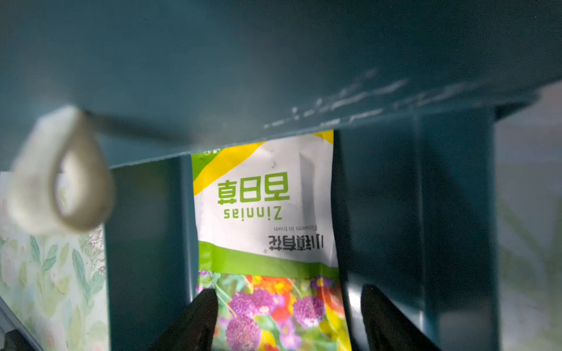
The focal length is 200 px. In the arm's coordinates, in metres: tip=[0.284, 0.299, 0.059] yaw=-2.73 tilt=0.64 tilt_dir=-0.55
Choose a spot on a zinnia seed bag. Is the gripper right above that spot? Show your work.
Zinnia seed bag: at (268, 260)
Spot straight below the gripper: (304, 270)
Error right in the picture: about -0.025 m
Error up in the picture: about 0.003 m
Picture right, in the arm's axes = (cos(yaw), sin(yaw)) = (cos(-2.73), sin(-2.73)) = (-0.916, -0.400)
Picture up, in the arm's axes = (-sin(yaw), cos(yaw)) = (0.400, -0.916)
Move = error right * picture right + error up * picture up = -0.025 * (-0.916, -0.400) + 0.003 * (0.400, -0.916) = (0.024, 0.007) m
Target = tip + move = (0.284, 0.299) + (0.024, 0.007) = (0.308, 0.306) m
Length of the move = sqrt(0.024^2 + 0.007^2) = 0.025 m
Lined up (within 0.02 m)? 0.025 >= 0.02, so no
